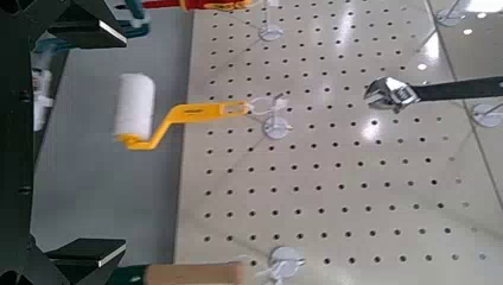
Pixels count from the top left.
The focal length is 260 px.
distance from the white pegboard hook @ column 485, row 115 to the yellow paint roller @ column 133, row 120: 0.45 m
